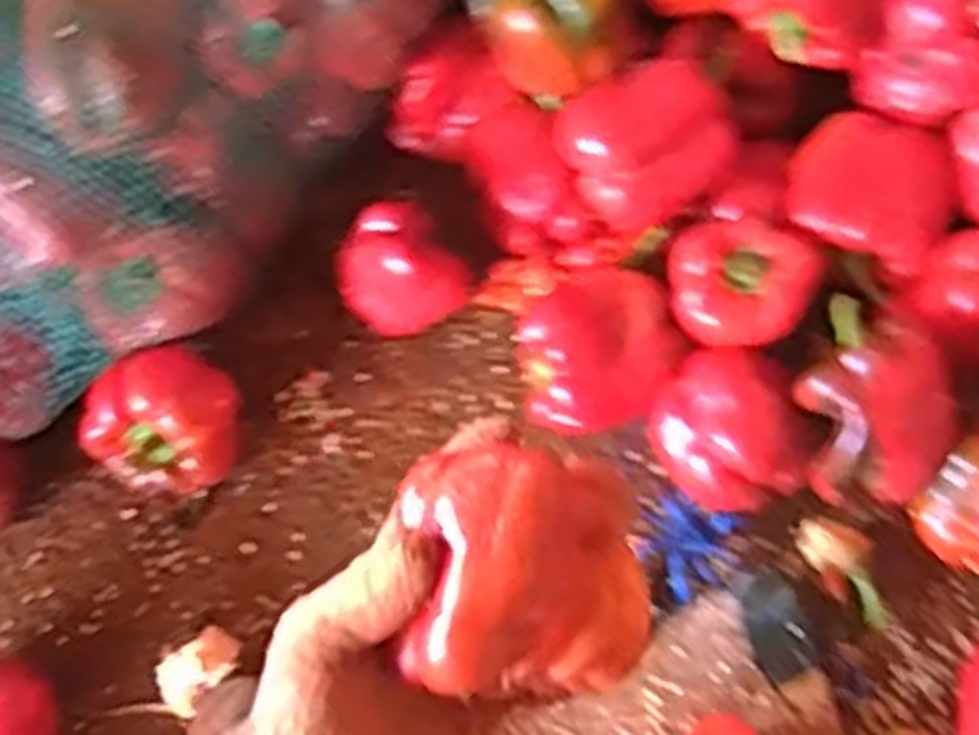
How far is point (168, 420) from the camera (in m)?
0.772
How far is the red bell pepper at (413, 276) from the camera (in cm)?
83.4
